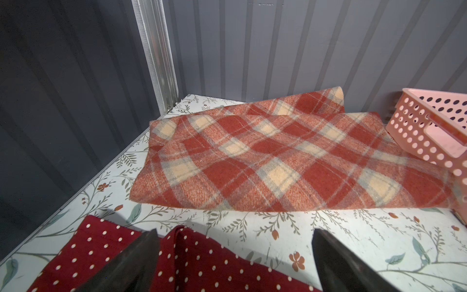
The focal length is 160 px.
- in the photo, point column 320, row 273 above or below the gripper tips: below
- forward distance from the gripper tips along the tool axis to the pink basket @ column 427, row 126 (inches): 7.4
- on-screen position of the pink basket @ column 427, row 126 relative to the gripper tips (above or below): above
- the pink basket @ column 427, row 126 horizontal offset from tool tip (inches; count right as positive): +12.5
